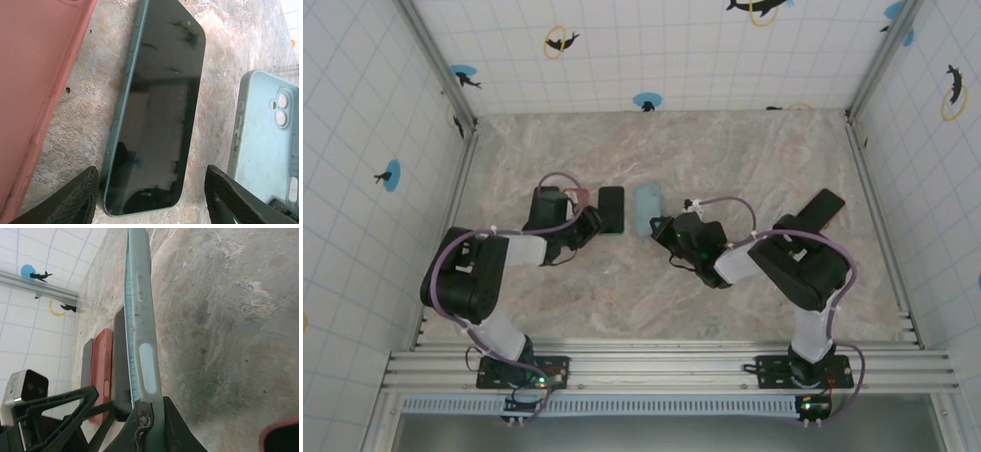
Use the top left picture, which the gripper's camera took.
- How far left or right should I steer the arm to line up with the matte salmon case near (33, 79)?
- Around 5cm left.
